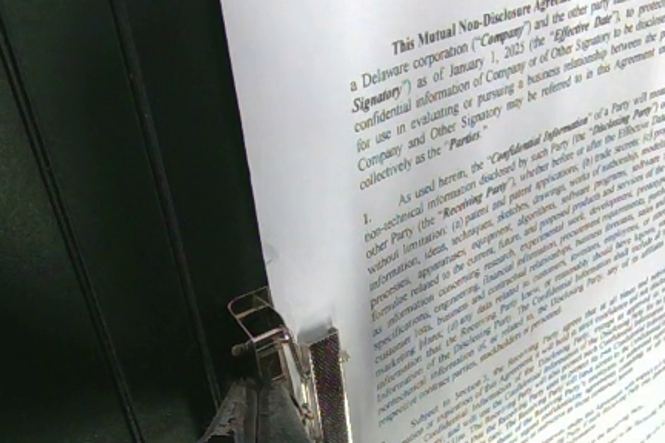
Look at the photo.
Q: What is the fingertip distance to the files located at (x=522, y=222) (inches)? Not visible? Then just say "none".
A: 3.8
